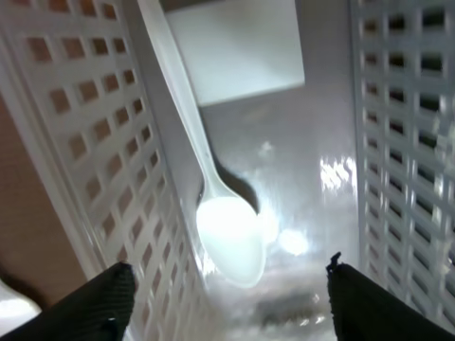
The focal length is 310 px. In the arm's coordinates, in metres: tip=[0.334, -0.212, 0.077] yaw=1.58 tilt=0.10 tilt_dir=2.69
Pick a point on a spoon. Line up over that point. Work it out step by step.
Spoon: at (227, 216)
Spot straight below the gripper: (219, 176)
Gap right in the picture ≈ 0.004 m
Gap up in the picture ≈ -0.026 m
Picture right, in the arm's axes = (cos(yaw), sin(yaw)) = (cos(1.58), sin(1.58)) = (-0.009, 1.000)
Picture up, in the arm's axes = (-sin(yaw), cos(yaw)) = (-1.000, -0.009)
Move = gap right * picture right + gap up * picture up = 0.004 * (-0.009, 1.000) + (-0.026) * (-1.000, -0.009) = (0.026, 0.004) m
New position = tip + move = (0.334, -0.212) + (0.026, 0.004) = (0.360, -0.208) m
Length of the move = sqrt(0.026^2 + 0.004^2) = 0.026 m
Lined up to begin with (within 0.02 m)? 0.026 >= 0.02, so no
